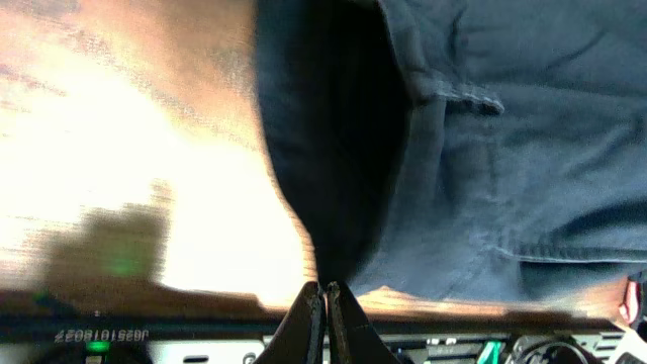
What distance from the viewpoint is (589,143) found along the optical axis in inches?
11.72

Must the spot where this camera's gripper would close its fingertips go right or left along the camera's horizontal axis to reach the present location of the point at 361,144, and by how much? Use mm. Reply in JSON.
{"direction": "right", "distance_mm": 25}

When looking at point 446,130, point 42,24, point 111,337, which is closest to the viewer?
point 42,24

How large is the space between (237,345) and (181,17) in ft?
0.657

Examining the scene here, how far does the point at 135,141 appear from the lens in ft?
0.593

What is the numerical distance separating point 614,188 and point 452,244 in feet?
0.610

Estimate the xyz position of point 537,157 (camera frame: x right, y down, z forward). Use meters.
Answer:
(0.184, -0.022, 0.284)

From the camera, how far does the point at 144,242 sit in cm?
20.0

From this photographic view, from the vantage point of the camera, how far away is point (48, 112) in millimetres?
161

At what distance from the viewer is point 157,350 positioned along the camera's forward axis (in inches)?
7.68

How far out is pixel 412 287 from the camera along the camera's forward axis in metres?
0.299

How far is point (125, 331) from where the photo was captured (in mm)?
191

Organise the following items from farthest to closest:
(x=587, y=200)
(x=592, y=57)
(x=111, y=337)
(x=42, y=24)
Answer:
(x=587, y=200)
(x=592, y=57)
(x=111, y=337)
(x=42, y=24)

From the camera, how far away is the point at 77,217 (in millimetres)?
181

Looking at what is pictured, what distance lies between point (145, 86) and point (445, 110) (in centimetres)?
19.6

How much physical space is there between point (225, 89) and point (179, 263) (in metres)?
0.116

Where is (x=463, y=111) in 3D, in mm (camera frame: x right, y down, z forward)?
(104, -54, 249)

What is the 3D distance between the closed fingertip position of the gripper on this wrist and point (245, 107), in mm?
138

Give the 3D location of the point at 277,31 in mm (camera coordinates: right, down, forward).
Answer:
(-29, -88, 191)

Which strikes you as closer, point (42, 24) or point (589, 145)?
point (42, 24)

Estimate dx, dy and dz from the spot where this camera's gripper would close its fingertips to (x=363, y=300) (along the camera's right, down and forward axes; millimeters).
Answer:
(34, 71, 194)

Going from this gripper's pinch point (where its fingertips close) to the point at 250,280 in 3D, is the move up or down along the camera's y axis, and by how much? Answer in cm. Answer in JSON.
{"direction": "down", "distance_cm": 3.7}

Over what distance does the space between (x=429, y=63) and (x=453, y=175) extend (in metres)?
0.089

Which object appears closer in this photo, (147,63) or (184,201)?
(147,63)

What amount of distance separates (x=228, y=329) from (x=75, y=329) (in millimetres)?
88

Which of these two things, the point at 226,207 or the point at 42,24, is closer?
the point at 42,24

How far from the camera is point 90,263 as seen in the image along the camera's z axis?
19.2 cm
